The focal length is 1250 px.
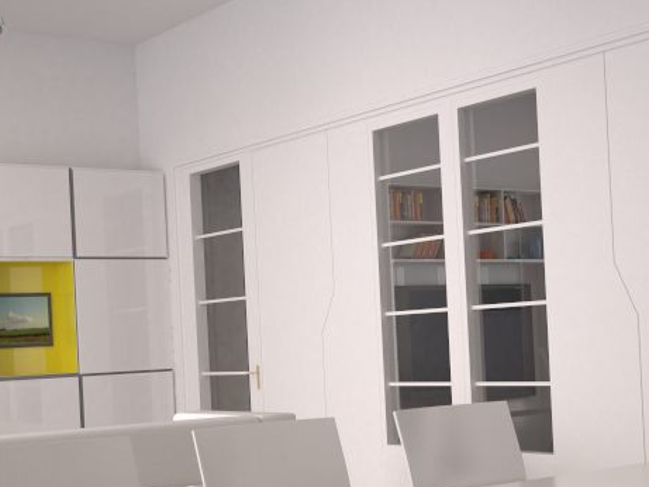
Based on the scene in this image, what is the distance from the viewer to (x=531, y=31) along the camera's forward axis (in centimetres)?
629

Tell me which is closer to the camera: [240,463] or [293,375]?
[240,463]

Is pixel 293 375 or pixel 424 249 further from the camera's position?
pixel 293 375

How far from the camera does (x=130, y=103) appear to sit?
9784 mm

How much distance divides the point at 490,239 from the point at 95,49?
4.28 m

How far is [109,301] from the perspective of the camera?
9.09 meters

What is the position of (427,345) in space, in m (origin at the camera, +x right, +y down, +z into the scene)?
(0.58, 0.58, 7.00)

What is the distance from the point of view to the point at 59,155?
30.9 ft

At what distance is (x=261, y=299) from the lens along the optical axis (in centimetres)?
836

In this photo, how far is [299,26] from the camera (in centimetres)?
800

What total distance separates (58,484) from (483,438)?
4.74 feet

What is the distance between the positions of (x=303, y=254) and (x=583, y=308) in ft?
7.97

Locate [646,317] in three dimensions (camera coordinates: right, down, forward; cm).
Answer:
(148, 34, 564)

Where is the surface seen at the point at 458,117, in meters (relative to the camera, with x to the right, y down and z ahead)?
(0.72, -0.68, 6.75)

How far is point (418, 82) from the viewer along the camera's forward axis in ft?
23.0

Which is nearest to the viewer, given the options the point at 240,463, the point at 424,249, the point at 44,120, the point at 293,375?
the point at 240,463

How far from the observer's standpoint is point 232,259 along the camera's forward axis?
9.54m

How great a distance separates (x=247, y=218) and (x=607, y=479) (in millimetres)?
5260

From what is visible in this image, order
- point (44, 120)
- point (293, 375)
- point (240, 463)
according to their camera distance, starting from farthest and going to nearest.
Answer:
point (44, 120), point (293, 375), point (240, 463)

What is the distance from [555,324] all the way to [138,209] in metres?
4.10

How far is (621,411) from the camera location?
576cm

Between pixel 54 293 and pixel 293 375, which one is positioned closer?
pixel 293 375

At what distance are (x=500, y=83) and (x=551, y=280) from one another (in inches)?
42.5
